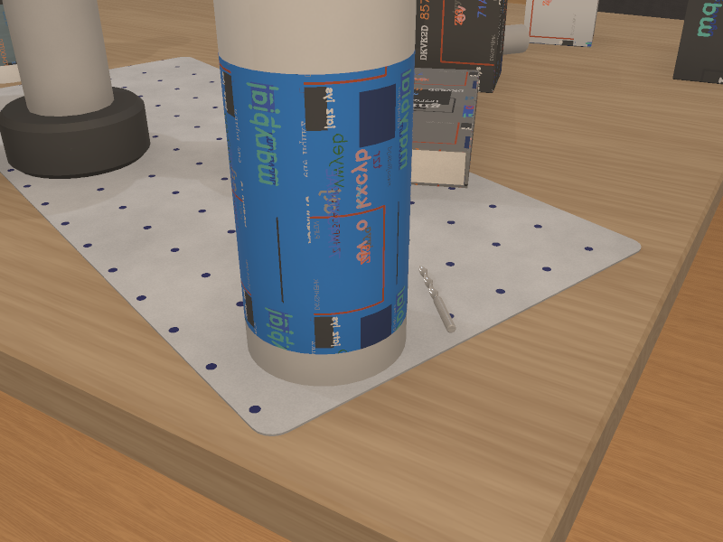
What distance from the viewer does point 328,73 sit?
0.223 metres

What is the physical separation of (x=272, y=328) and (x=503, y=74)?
1.524 feet

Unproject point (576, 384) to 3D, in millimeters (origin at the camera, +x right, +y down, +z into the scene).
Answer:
(82, 43, 284)

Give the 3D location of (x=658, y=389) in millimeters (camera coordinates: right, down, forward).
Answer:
(638, 255, 1598)

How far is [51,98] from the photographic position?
1.473 feet

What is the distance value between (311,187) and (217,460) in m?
0.099

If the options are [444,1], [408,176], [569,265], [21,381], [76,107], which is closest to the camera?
[408,176]

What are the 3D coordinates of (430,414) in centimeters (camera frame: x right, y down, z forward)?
(2.5, 5.2, 27.0)

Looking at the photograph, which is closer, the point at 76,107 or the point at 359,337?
the point at 359,337

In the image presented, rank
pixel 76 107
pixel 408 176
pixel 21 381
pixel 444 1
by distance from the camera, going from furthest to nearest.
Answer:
pixel 444 1, pixel 76 107, pixel 21 381, pixel 408 176

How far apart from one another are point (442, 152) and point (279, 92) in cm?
22.3

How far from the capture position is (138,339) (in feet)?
1.022

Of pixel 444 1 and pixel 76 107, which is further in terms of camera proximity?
pixel 444 1

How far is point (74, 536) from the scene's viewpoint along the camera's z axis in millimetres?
1267

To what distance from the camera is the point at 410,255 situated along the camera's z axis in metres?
0.372

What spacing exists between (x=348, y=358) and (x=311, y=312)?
0.082ft

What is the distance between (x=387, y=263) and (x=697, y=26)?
49.0 cm

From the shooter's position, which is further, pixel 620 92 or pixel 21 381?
pixel 620 92

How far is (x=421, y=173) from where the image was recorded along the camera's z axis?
44.6 cm

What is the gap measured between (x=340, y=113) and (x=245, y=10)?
0.041 m

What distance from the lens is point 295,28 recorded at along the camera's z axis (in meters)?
0.217

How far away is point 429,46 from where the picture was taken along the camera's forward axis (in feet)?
1.998

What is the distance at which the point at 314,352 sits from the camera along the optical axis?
27.4 centimetres
